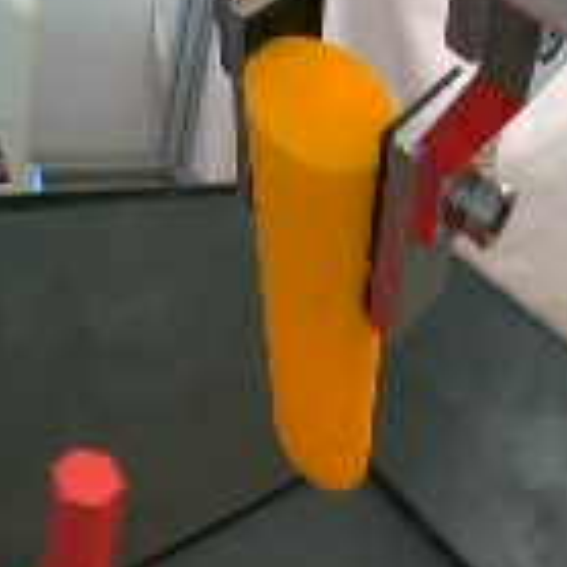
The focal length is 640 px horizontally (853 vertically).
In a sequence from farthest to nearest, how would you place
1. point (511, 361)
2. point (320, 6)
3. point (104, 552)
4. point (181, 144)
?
point (181, 144), point (511, 361), point (104, 552), point (320, 6)

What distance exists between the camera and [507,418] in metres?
0.625

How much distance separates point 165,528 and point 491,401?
0.341 metres

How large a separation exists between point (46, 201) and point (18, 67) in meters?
0.155

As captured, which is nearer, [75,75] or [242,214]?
[242,214]

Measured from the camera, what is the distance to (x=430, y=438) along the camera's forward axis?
2.089 feet

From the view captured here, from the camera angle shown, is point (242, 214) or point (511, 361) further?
point (511, 361)

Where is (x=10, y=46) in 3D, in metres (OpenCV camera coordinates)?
(-0.233, -0.151, 0.563)

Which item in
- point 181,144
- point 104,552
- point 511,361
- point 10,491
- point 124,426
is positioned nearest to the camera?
point 104,552

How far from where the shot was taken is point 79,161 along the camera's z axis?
103.0 cm

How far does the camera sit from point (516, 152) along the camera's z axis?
0.732 meters

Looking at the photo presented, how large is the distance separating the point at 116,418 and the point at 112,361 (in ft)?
0.105

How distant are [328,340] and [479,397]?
0.538 meters

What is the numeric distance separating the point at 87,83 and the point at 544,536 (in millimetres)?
826

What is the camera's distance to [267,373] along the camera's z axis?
23.00 inches

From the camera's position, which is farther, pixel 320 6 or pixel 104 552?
pixel 104 552

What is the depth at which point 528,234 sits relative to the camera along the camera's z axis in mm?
737

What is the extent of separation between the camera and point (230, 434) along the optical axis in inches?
21.41

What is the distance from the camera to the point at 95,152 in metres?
1.073

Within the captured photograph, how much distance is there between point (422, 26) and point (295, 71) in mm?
728

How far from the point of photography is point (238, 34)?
13.2 centimetres

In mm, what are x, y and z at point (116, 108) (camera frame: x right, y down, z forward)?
(-276, -215, 1082)

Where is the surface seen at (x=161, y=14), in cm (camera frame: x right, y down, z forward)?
(-20.0, -32.9, 108.4)
